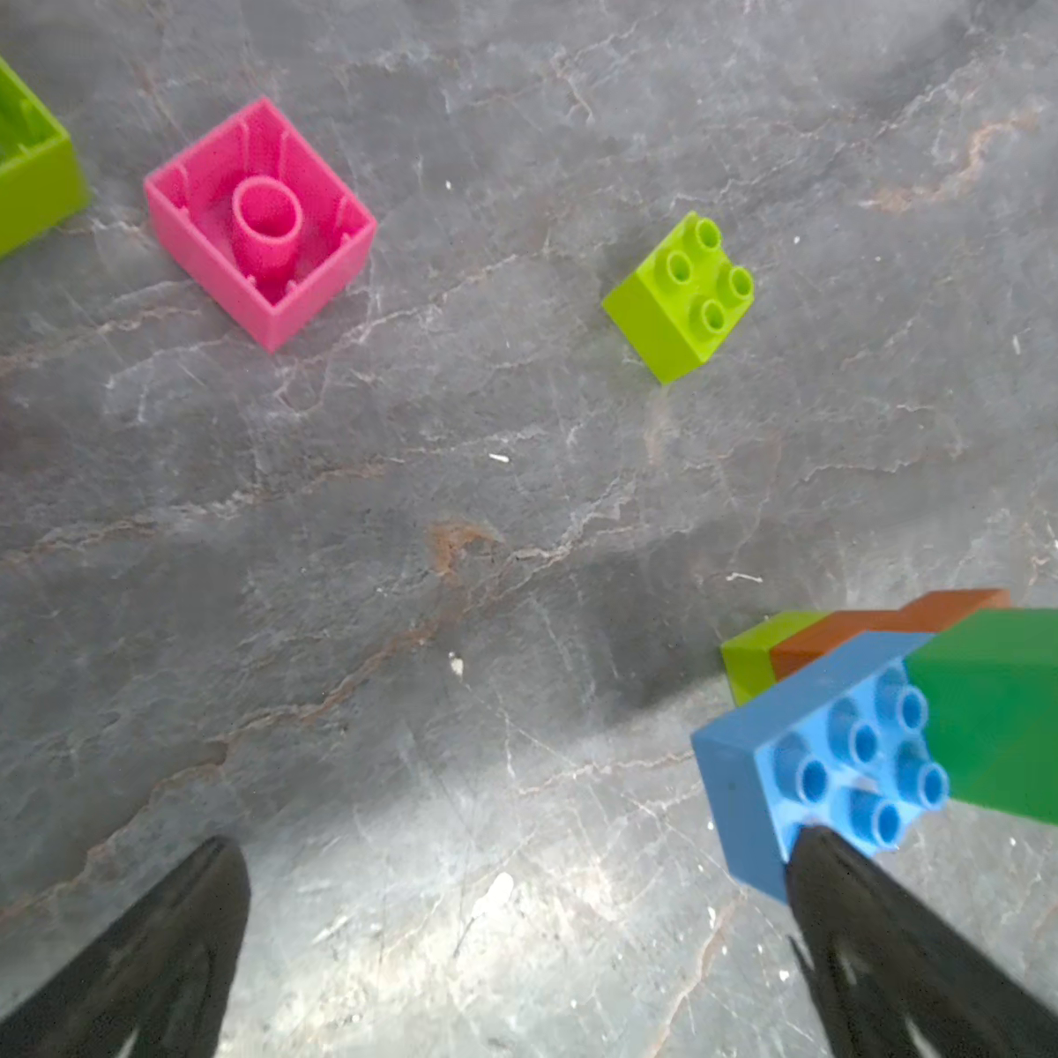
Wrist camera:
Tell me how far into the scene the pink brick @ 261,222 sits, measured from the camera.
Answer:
About 128 millimeters
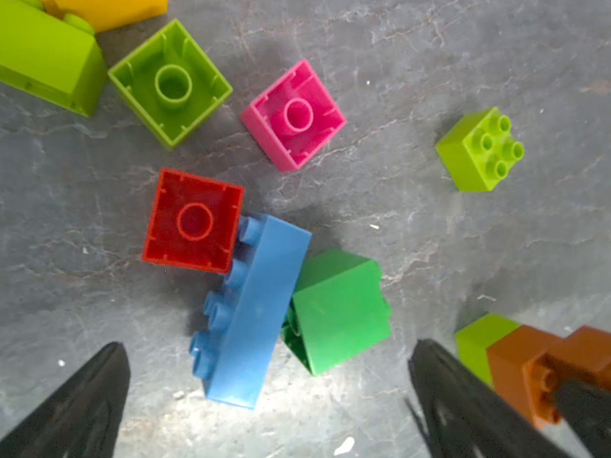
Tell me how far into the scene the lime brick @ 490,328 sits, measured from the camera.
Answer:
About 184 millimeters
